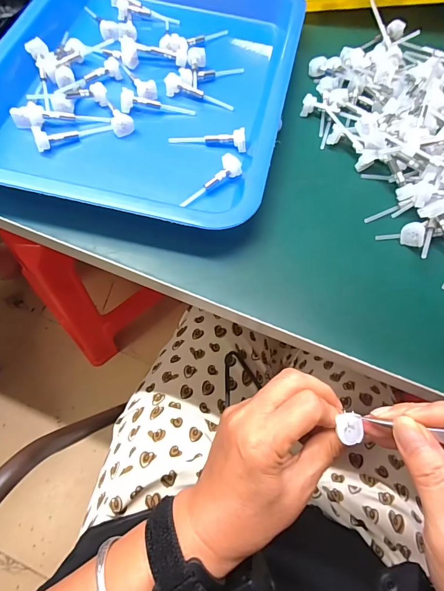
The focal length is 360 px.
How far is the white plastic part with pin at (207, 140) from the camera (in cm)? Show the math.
Opposite edges: (168, 140), (245, 140)
Actual size ~ 6.8 cm
Size in the image = 245 - 168 = 77 px
Distance from the camera = focal length * actual size / size in the image = 360 * 6.8 / 77 = 31.8 cm
